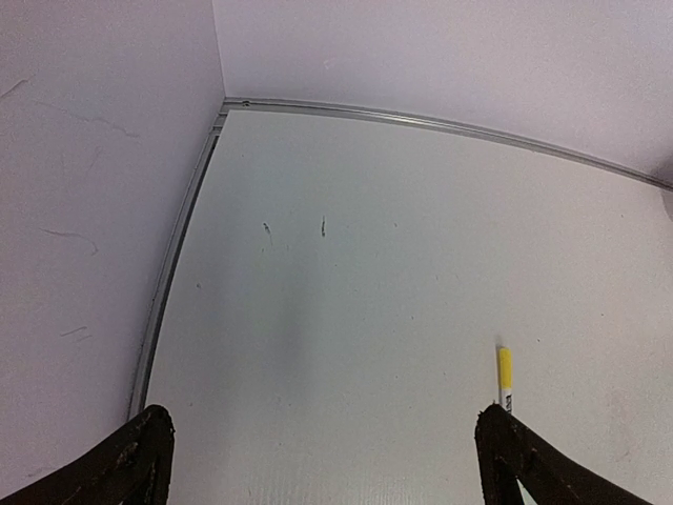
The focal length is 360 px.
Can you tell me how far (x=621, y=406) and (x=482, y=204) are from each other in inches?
12.72

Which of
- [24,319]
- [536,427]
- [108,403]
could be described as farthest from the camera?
[536,427]

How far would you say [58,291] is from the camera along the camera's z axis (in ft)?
0.656

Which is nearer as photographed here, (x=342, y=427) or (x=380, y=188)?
(x=342, y=427)

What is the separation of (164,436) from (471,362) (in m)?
0.323

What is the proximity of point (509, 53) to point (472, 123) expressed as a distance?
0.141 m

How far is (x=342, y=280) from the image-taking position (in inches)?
14.59

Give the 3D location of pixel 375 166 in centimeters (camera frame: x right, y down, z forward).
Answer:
(6.2, -10.2, 45.1)

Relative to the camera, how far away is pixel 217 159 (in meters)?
0.443

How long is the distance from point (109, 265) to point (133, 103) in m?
0.144

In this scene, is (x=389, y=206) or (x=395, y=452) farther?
(x=389, y=206)

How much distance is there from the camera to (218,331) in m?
0.336

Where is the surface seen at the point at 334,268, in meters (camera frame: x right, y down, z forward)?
(0.008, 0.024, 0.377)

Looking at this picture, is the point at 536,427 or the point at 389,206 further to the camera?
the point at 389,206

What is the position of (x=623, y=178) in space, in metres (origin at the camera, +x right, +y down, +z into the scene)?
(0.542, -0.124, 0.494)

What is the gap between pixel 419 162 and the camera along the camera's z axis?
45.8 cm

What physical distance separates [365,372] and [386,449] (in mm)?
77

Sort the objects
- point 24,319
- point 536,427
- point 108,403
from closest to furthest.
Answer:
point 24,319 < point 108,403 < point 536,427

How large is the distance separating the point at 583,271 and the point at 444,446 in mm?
294

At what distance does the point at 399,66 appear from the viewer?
46.1 cm

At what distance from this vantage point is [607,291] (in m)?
0.378

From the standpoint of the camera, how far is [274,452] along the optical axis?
0.283 meters

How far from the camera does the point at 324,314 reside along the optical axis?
0.351 m
